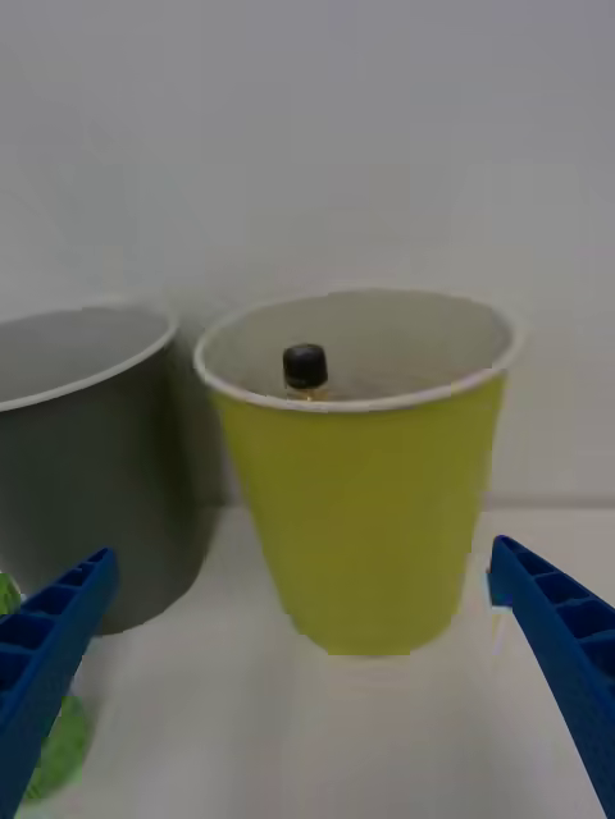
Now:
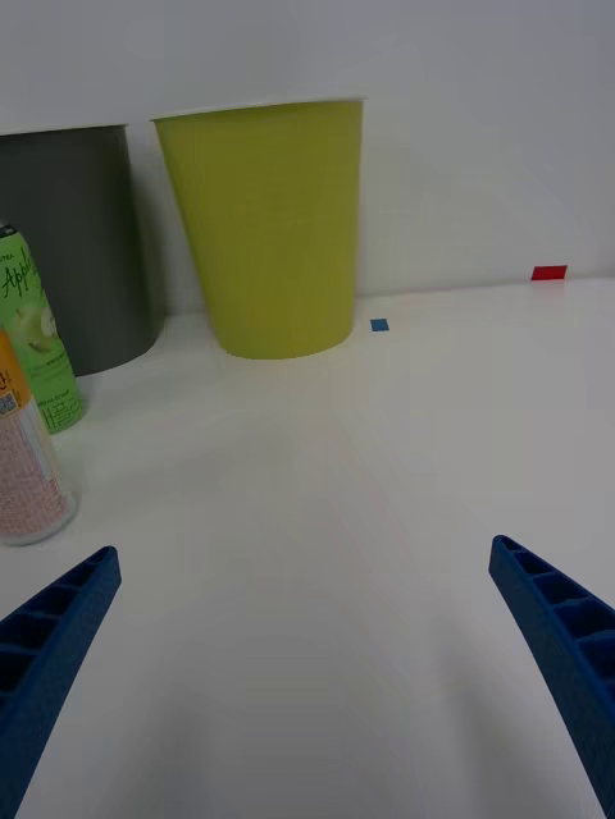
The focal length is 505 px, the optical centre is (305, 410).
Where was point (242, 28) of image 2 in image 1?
[348, 201]
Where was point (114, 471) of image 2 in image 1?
out of view
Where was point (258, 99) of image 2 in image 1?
[363, 283]
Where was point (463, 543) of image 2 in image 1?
out of view
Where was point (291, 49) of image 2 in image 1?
[415, 225]
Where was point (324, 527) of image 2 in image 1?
out of view
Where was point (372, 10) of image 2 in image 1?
[539, 179]
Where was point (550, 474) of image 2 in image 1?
out of view
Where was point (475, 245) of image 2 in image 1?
out of view
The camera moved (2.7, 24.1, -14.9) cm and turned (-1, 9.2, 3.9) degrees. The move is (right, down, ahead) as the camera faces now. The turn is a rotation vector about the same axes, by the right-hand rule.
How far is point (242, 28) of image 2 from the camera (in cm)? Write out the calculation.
Same point in image 1: (348, 201)
Lens distortion: too large to triangulate
Depth by eye ≈ 53.1 cm
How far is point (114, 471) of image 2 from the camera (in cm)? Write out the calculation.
Same point in image 1: out of view, so can't triangulate
Depth by eye ≈ 37.8 cm
